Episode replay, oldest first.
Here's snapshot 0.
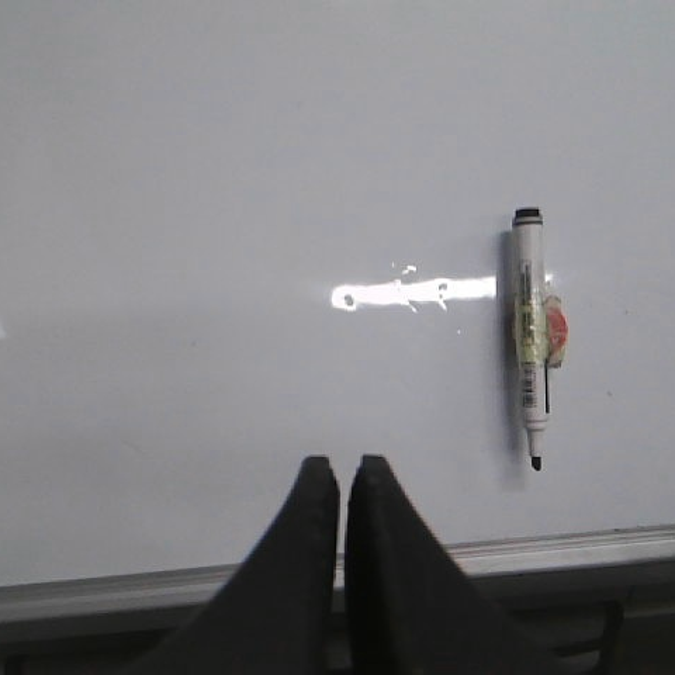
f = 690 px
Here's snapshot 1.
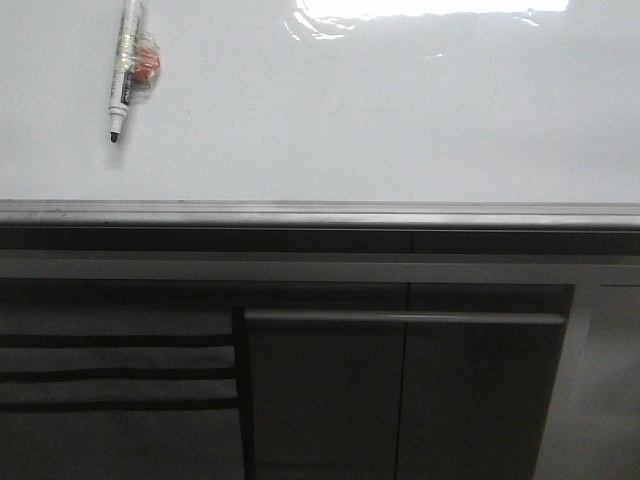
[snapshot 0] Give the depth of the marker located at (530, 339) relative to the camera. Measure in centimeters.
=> 35.5 centimetres
